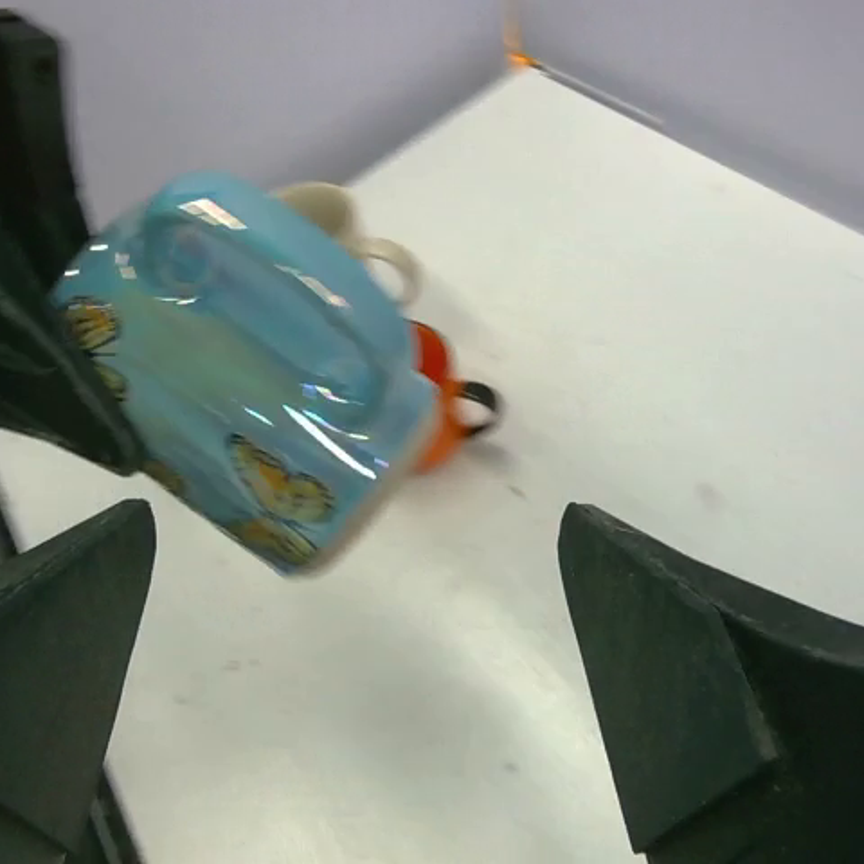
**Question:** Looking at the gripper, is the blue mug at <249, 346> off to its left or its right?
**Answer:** Confirmed: left.

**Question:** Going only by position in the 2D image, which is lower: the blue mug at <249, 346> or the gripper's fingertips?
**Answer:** In the 2D image, the gripper's fingertips appear lower than the blue mug at <249, 346>.

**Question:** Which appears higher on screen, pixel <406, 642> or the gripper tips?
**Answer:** In the photo, the gripper tips appear higher than pixel <406, 642>.

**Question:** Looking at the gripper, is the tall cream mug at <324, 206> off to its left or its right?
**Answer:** Confirmed: left.

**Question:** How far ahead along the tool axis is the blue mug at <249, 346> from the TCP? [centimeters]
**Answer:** Roughly 6.1 cm ahead of the tips.

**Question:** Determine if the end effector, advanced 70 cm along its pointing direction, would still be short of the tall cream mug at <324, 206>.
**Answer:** No.

